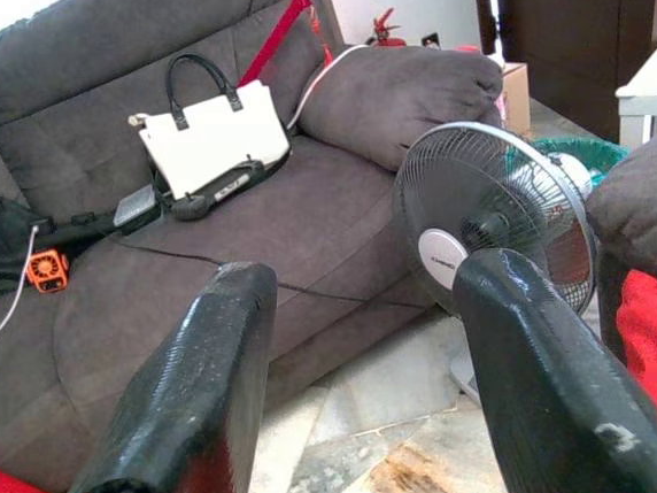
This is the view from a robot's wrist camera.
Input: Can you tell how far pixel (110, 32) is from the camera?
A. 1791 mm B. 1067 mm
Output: B
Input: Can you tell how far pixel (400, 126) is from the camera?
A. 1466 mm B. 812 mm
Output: B
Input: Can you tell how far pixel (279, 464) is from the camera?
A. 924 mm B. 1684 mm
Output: A
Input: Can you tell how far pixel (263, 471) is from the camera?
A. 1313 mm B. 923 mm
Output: B
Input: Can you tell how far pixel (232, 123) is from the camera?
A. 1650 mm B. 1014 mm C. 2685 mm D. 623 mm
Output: B
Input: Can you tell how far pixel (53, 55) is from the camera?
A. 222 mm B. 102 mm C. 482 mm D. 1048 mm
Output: D
